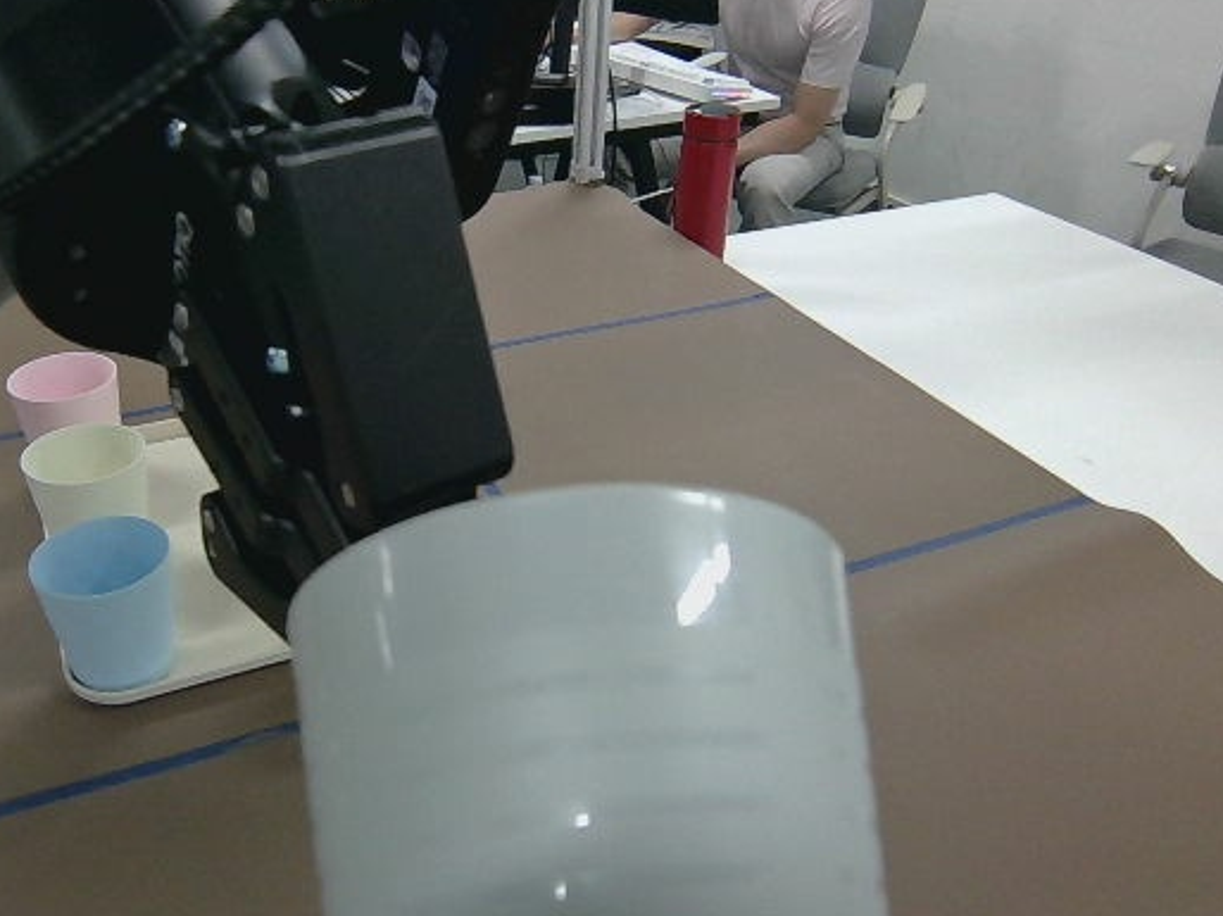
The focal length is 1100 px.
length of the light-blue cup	9.9cm.
